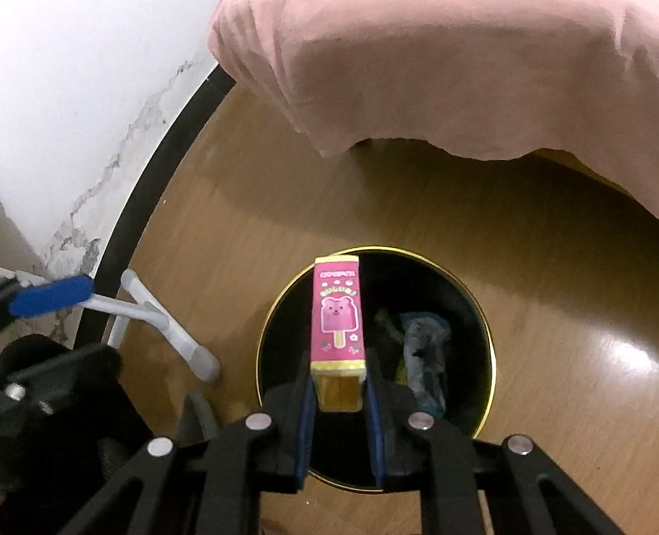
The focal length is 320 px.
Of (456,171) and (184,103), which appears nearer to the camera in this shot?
(456,171)

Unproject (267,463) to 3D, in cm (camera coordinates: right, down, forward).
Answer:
(-1.5, 4.6, 6.5)

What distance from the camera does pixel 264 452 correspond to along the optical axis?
6.8 cm

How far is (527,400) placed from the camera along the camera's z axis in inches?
15.91

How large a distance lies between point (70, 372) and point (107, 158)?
941 millimetres

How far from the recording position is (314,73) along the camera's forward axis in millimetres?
299

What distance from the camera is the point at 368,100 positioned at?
0.316m

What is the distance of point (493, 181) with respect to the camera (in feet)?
1.721

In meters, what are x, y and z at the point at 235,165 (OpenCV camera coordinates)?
(-0.251, -0.275, 0.809)

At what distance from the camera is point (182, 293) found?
75.9cm

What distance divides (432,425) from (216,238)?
0.759m

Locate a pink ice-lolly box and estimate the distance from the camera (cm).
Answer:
(336, 318), 11.1 cm

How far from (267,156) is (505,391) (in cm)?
72.8

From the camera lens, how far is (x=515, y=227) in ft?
1.599

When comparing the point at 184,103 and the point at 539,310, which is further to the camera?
the point at 184,103

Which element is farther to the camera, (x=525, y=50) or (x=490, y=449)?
(x=525, y=50)

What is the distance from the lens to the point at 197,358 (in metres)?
0.651
